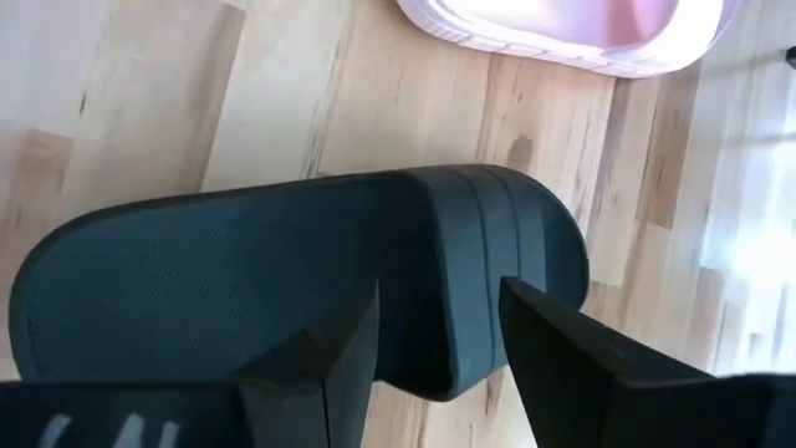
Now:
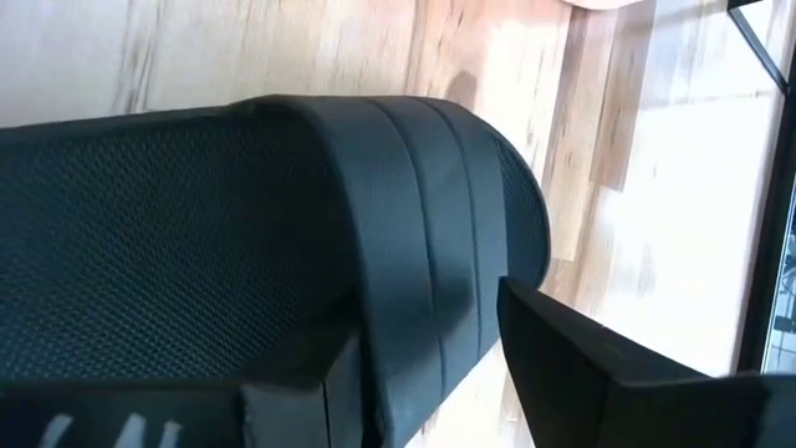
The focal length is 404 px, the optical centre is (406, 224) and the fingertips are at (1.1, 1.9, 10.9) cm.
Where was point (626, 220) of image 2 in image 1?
[675, 253]
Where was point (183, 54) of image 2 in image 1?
[340, 139]
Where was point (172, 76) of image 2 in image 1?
[333, 152]
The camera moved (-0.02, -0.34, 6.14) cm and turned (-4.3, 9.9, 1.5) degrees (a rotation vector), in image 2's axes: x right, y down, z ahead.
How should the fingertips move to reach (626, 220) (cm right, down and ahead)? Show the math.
Match in image 1: (675, 253)
Lens distortion: small
Without the rotation = (675, 253) rotated by (4.3, -9.9, -1.5) degrees = (584, 216)
Shift in x = 584 - 626 = -42 px
Pixels from centre = 584 - 406 = 178 px
Depth = (focal length × move right - pixels from centre × move ahead) / shift = (404 × (-0.02) - 178 × 6.14) / (-42) = (-8.08 - 1092.92) / (-42) = -1101 / (-42) = 26.2 cm
Right of the camera = (x - centre x) × depth / focal length = (626 - 406) × 26.2 / 404 = 14.3 cm
Down from the camera = (y - centre y) × depth / focal length = (220 - 224) × 26.2 / 404 = -0.3 cm
Offset = (right, down, depth) - fingertips = (14.3, -0.3, 26.2) - (1.1, 1.9, 10.9) = (13.2, -2.2, 15.3) cm
Between the fingers? no
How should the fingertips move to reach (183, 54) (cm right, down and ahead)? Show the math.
Match in image 1: (340, 139)
Lens distortion: small
Without the rotation = (340, 139) rotated by (4.3, -9.9, -1.5) degrees = (261, 105)
Shift in x = 261 - 183 = 78 px
Pixels from centre = 261 - 406 = -145 px
Depth = (focal length × move right - pixels from centre × move ahead) / shift = (404 × (-0.02) - (-145) × 6.14) / 78 = (-8.08 - (-890.3)) / 78 = 882.22 / 78 = 11.3 cm
Right of the camera = (x - centre x) × depth / focal length = (183 - 406) × 11.3 / 404 = -6.2 cm
Down from the camera = (y - centre y) × depth / focal length = (54 - 224) × 11.3 / 404 = -4.8 cm
Offset = (right, down, depth) - fingertips = (-6.2, -4.8, 11.3) - (1.1, 1.9, 10.9) = (-7.3, -6.7, 0.4) cm
Between the fingers? no
